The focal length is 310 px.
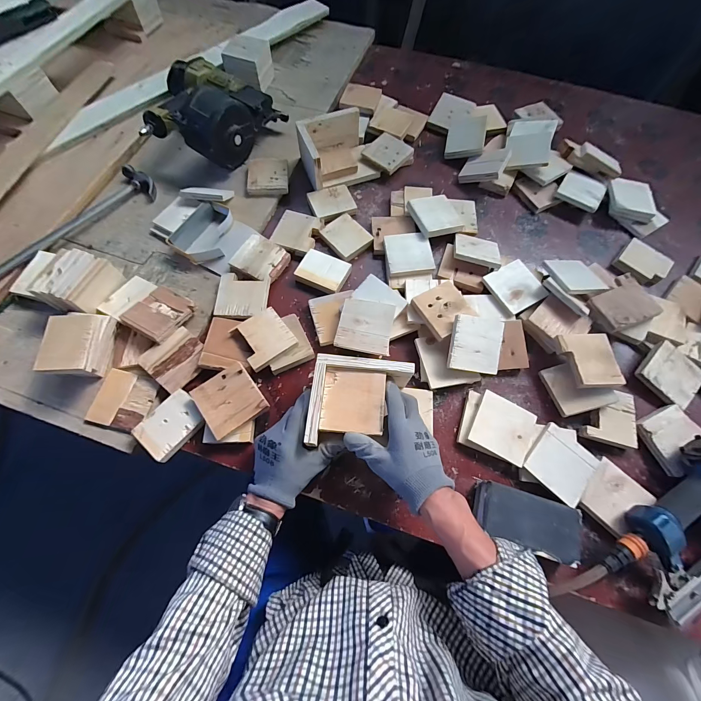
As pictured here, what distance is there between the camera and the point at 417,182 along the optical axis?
27.57 inches

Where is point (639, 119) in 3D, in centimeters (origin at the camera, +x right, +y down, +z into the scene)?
(72.4, -57.9, 77.2)

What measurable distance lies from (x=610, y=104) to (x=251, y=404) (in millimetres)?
1130

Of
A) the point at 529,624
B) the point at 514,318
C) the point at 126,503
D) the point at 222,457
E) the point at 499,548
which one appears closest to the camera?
the point at 529,624

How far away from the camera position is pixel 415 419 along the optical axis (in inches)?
16.98

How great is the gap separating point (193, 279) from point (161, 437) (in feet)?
0.964

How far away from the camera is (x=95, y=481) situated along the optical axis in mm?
1037

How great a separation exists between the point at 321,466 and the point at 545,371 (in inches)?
16.22

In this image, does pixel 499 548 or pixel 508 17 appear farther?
pixel 508 17

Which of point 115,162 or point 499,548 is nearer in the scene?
point 499,548

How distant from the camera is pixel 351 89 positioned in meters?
0.762

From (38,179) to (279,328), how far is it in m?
0.607

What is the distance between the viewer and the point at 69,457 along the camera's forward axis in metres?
1.020

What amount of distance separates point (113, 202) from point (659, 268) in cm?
110.2

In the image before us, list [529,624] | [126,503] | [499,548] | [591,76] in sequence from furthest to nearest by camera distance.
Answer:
1. [591,76]
2. [126,503]
3. [499,548]
4. [529,624]

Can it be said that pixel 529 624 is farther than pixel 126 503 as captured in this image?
No

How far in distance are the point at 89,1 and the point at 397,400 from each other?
1.137m

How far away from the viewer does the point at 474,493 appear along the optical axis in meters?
0.470

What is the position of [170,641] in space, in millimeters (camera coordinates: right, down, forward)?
(-170, 274, 291)

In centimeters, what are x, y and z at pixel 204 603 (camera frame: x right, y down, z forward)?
(-15.0, 26.0, 31.7)

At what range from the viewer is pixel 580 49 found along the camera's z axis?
126.5cm

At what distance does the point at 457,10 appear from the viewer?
1.357m

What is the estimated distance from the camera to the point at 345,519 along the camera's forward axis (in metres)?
0.669
